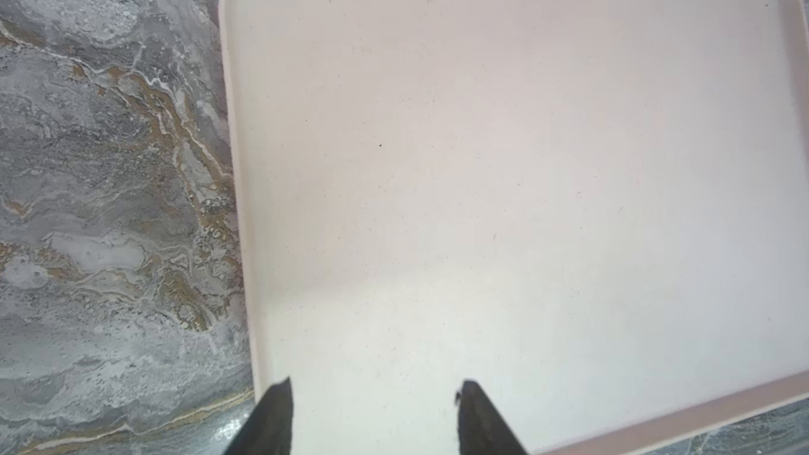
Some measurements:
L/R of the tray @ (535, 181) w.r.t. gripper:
right
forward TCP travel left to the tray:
0.142 meters
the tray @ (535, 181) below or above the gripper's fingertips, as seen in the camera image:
above
